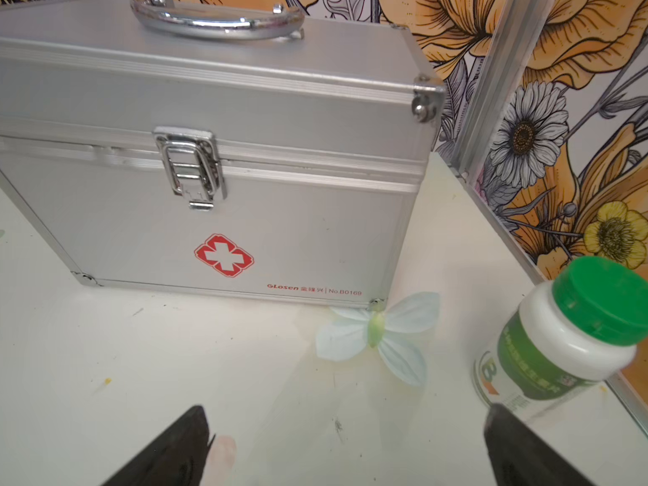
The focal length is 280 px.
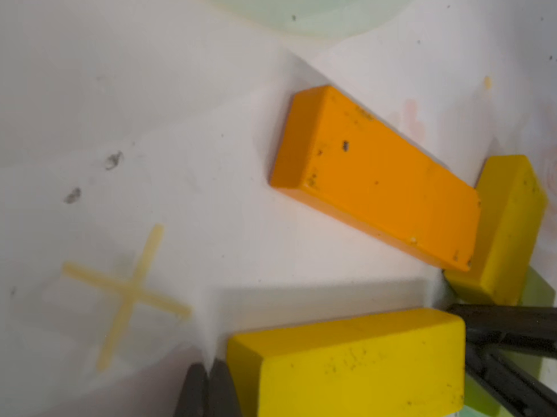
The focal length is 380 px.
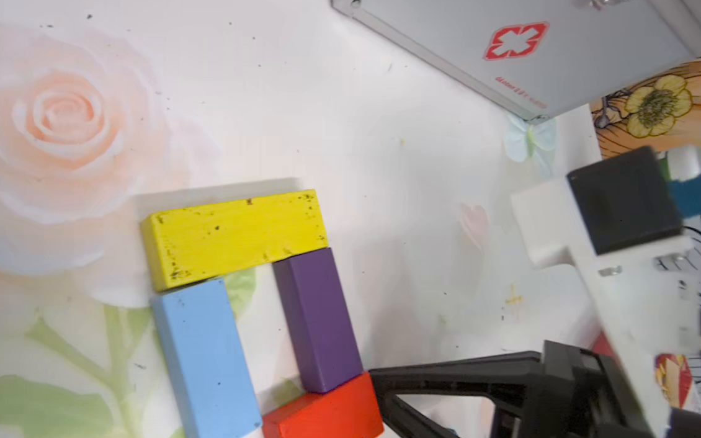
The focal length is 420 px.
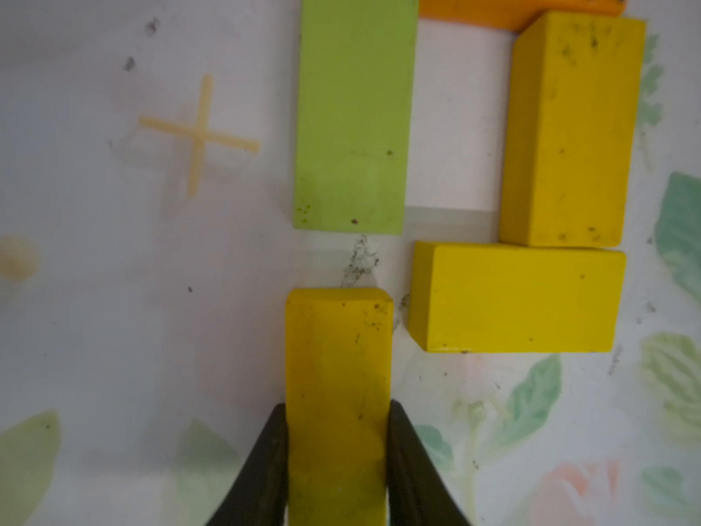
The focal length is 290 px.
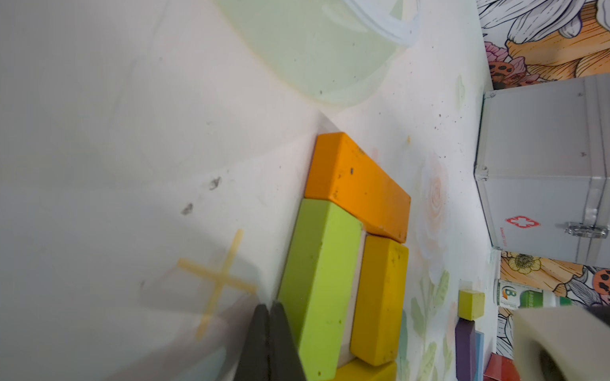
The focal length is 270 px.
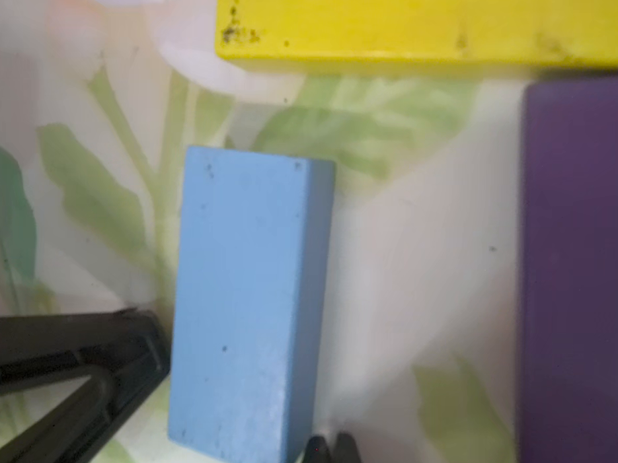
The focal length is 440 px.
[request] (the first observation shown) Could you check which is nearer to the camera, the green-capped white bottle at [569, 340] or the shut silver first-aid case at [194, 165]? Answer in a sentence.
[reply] Between the shut silver first-aid case at [194, 165] and the green-capped white bottle at [569, 340], the nearer to the camera turns out to be the green-capped white bottle.
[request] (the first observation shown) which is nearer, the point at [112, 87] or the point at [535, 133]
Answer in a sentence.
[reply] Of the point at [112, 87] and the point at [535, 133], the camera is closer to the point at [112, 87].
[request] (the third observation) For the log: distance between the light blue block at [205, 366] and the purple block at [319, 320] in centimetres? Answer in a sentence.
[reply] From the light blue block at [205, 366] to the purple block at [319, 320] it is 6.3 centimeters.
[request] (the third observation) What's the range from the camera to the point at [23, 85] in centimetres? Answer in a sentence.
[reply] The point at [23, 85] has a depth from the camera of 14.1 centimeters.
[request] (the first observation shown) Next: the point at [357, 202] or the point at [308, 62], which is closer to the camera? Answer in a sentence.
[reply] Measured from the camera, the closer of the point at [357, 202] and the point at [308, 62] is the point at [308, 62].
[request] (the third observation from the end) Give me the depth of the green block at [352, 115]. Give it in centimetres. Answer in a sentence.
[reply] The picture puts the green block at [352, 115] at a depth of 7.6 centimeters.
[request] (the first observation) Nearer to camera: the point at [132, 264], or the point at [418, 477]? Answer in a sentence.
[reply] Between the point at [418, 477] and the point at [132, 264], the nearer to the camera turns out to be the point at [418, 477].
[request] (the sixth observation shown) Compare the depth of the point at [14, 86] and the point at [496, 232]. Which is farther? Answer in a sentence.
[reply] Comparing the point at [496, 232] and the point at [14, 86], the more distant object is the point at [14, 86].
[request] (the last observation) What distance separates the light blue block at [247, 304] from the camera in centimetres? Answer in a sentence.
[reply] Seen from the camera, the light blue block at [247, 304] lies at a depth of 9.2 centimeters.
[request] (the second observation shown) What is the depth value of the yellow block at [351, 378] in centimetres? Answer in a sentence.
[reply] The yellow block at [351, 378] sits 11.5 centimeters from the camera.
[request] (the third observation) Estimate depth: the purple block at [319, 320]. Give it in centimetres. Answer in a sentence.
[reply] Relative to the camera, the purple block at [319, 320] sits at a depth of 20.0 centimeters.
